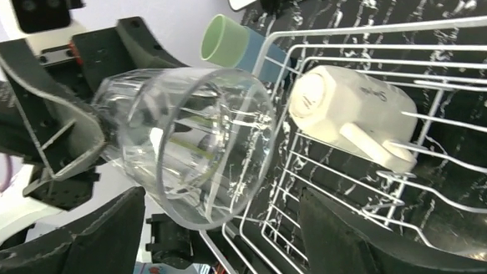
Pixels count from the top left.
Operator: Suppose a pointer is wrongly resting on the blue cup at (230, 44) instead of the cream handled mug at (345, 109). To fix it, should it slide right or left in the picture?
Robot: right
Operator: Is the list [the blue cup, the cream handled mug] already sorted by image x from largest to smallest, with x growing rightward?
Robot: no
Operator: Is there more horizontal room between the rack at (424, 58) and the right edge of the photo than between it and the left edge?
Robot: no
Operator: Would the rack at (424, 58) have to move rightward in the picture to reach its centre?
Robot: no
